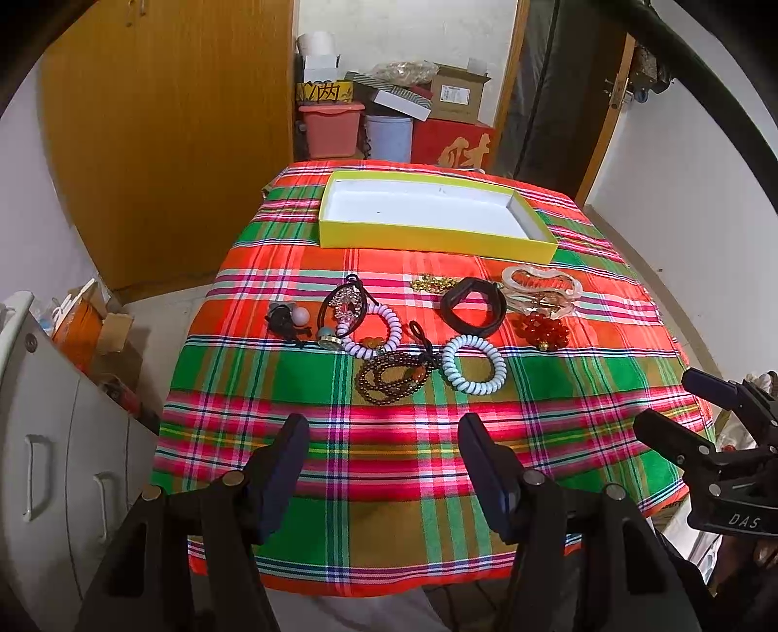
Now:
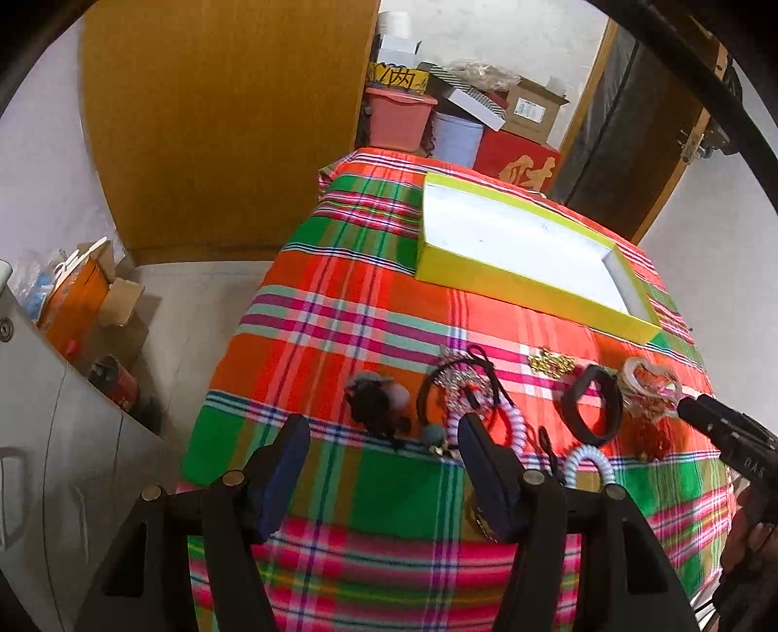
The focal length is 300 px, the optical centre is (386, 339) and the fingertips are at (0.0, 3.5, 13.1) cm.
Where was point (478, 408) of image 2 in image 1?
[359, 314]
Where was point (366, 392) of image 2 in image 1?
[275, 313]
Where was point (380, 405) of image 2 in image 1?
[286, 320]
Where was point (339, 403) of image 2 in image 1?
[266, 327]
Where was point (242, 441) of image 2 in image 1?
[206, 359]
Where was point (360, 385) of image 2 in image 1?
[273, 311]
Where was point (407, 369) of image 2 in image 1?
[311, 301]
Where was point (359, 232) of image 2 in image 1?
[282, 226]
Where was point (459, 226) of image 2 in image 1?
[361, 206]
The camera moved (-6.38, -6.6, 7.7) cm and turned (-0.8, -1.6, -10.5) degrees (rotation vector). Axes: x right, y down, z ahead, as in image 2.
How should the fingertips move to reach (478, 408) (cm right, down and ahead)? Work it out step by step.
In image 1: (359, 314)
Lens distortion: small
Corrected for the turn = (359, 314) rotated by (0.8, 1.6, 10.5) degrees = (373, 306)
Shift in x = 373 - 478 = -105 px
Pixels from centre = 373 - 386 = -13 px
Depth = (focal length × move right - pixels from centre × move ahead) / shift = (300 × (-6.38) - (-13) × 7.7) / (-105) = (-1914 - (-100.1)) / (-105) = -1813.9 / (-105) = 17.3 cm
Right of the camera ≈ 5.6 cm
Down from the camera ≈ 4.2 cm
Offset = (right, down, depth) - fingertips = (5.6, 4.2, 17.3) - (0.0, 3.5, 13.1) = (5.6, 0.7, 4.2) cm
Would the fingertips close on that exact spot? no
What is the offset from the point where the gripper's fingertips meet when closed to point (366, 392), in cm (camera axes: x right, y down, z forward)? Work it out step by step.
In image 1: (275, 313)
Lens distortion: small
Corrected for the turn = (275, 313) rotated by (0.8, 1.6, 10.5) degrees = (291, 290)
Shift in y = 290 - 392 = -102 px
Pixels from centre = 290 - 339 = -49 px
Depth = (focal length × move down - pixels from centre × move ahead) / shift = (300 × (-6.6) - (-49) × 7.7) / (-102) = (-1980 - (-377.3)) / (-102) = -1602.7 / (-102) = 15.7 cm
Right of the camera = (x - centre x) × depth / focal length = (366 - 386) × 15.7 / 300 = -1.0 cm
Down from the camera = (y - centre y) × depth / focal length = (392 - 339) × 15.7 / 300 = 2.8 cm
Offset = (right, down, depth) - fingertips = (-1.0, 2.8, 15.7) - (0.0, 3.5, 13.1) = (-1.0, -0.7, 2.6) cm
Would the fingertips close on that exact spot? no
